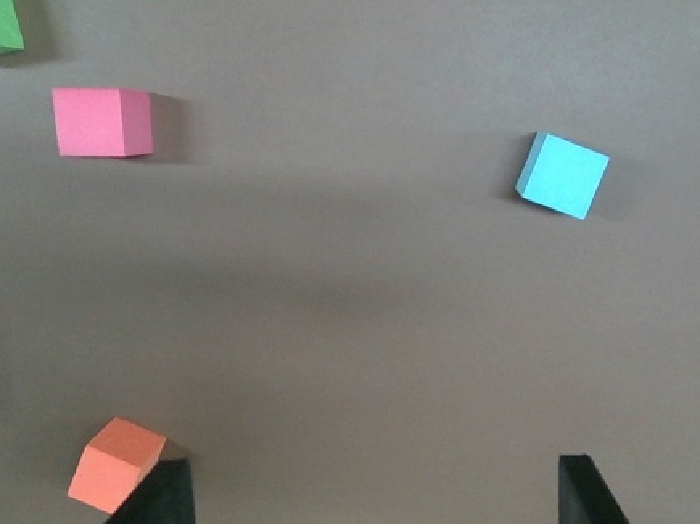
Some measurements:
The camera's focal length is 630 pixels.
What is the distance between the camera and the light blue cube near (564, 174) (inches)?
Around 20.4 inches.
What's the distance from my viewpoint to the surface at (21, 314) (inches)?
About 27.3 inches from the camera.
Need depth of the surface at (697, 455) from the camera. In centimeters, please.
About 61.5 centimeters from the camera.
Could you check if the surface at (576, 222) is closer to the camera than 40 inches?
Yes
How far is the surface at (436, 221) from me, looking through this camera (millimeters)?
I'd say 602 millimeters.
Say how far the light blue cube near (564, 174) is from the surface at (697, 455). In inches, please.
It's about 13.5 inches.
